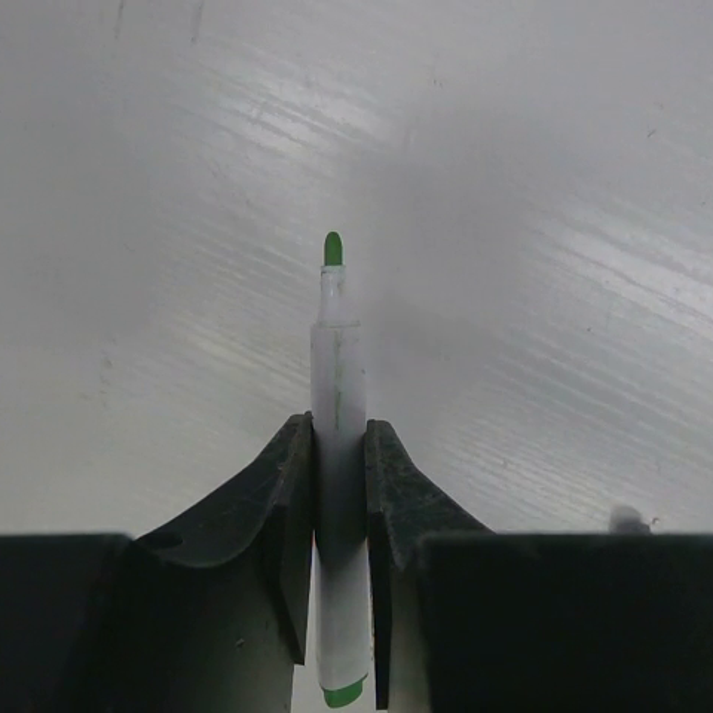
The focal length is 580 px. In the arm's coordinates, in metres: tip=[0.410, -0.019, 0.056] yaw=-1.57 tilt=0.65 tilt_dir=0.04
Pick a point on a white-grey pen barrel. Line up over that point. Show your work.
White-grey pen barrel: at (336, 372)
Where the gripper would land: (342, 428)
Error right in the image ~ -0.001 m
Error up in the image ~ 0.015 m
Image right, in the arm's axes = (cos(yaw), sin(yaw)) = (cos(-1.57), sin(-1.57)) = (0.001, -1.000)
Image up, in the arm's axes = (-sin(yaw), cos(yaw)) = (1.000, 0.001)
Move = error right * image right + error up * image up = -0.001 * (0.001, -1.000) + 0.015 * (1.000, 0.001) = (0.015, 0.001) m
Goal = tip + move = (0.410, -0.019) + (0.015, 0.001) = (0.425, -0.018) m
Length of the move = sqrt(0.015**2 + 0.001**2) = 0.015 m
Already lined up (within 0.02 m)? 0.015 < 0.02, so yes
